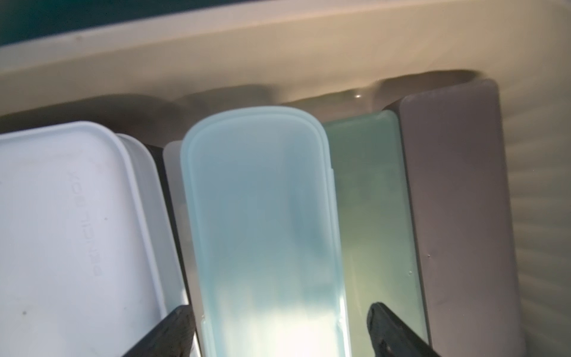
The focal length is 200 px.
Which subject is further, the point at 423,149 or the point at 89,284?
the point at 423,149

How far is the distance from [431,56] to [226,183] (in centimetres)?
12.6

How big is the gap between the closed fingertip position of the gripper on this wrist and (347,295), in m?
0.049

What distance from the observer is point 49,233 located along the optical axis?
0.278 feet

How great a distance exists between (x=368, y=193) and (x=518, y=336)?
13.9cm

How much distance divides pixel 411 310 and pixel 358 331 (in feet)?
0.119

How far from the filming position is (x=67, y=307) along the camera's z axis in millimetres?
86

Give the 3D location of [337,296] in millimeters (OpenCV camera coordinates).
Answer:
(28, 53, 102)

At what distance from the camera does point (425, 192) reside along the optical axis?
0.400ft

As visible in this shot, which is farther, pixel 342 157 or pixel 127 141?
pixel 342 157

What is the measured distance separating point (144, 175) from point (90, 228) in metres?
0.029

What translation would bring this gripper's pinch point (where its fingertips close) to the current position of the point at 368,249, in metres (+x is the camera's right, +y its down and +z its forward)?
(0.052, -0.013, 0.027)

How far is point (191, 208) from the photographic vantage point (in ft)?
0.309

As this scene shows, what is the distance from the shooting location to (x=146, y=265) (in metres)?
0.089

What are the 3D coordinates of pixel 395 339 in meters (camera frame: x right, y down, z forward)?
(0.040, 0.050, 0.070)

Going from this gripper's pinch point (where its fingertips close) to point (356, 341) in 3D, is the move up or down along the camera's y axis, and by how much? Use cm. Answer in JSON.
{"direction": "down", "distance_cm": 4.1}

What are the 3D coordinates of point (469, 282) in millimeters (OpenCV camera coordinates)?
(119, 58, 127)

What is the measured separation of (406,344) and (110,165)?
13.2 centimetres

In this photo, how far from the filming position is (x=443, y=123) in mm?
121

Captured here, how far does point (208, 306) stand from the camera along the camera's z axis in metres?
0.096

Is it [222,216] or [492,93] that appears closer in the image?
[222,216]

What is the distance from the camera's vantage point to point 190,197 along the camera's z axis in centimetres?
9.4

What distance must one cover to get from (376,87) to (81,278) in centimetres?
18.5

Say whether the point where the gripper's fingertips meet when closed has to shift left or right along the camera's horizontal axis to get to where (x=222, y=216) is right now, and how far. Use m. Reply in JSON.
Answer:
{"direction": "left", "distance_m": 0.029}

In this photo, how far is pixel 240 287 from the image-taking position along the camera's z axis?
9.7 cm
